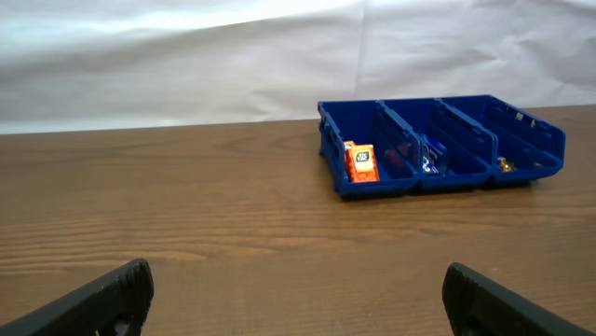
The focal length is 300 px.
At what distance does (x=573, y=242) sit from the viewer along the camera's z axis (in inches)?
13.08

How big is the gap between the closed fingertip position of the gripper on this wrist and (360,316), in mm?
198

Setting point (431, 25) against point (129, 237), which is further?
point (431, 25)

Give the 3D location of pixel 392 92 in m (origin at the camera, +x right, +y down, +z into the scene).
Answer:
(0.206, -0.155, 0.614)

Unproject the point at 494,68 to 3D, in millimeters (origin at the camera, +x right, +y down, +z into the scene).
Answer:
(414, -205, 612)

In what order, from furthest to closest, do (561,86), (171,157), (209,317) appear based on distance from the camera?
(561,86), (171,157), (209,317)

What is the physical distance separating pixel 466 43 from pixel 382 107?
0.279m

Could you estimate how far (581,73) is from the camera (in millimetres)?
642

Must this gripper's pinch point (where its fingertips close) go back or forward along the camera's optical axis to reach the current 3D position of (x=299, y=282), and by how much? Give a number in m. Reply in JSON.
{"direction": "forward", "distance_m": 0.195}

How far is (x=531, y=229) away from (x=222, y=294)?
35.5 cm

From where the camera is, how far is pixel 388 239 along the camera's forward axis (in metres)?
0.338

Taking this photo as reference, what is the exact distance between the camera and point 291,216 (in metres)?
0.373

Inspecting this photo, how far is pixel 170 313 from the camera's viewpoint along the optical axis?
0.264m

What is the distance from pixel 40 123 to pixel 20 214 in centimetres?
27.3

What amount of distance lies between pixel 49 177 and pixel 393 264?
1.607 feet

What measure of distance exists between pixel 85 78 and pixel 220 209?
38.1cm

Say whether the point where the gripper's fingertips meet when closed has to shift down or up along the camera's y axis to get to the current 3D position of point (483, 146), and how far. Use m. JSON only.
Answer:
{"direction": "up", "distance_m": 0.065}

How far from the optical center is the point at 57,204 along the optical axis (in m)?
0.390

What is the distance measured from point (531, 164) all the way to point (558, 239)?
0.128m

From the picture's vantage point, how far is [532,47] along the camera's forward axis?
1.961 feet

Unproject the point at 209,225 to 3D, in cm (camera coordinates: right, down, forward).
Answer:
(-9.7, 6.7, 35.9)

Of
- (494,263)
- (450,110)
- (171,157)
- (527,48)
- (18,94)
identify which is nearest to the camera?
(494,263)

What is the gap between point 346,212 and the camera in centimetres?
37.8

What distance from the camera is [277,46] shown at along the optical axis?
54.2 cm

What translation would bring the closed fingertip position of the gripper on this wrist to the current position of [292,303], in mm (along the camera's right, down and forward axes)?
(1, 86, 175)

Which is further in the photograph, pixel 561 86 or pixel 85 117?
pixel 561 86

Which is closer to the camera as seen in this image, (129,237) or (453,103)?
(129,237)
